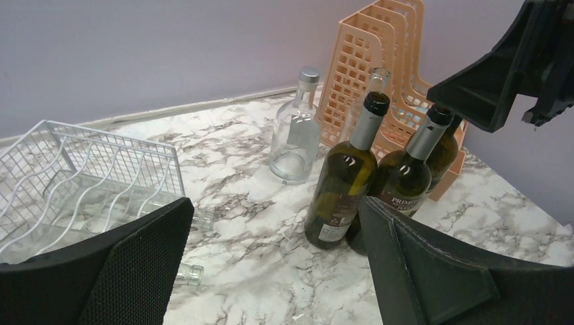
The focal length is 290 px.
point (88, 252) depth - 79 mm
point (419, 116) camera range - 712 mm
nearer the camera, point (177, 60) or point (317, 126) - point (317, 126)
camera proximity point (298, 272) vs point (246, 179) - point (298, 272)
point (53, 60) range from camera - 545 mm
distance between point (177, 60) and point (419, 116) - 583 mm
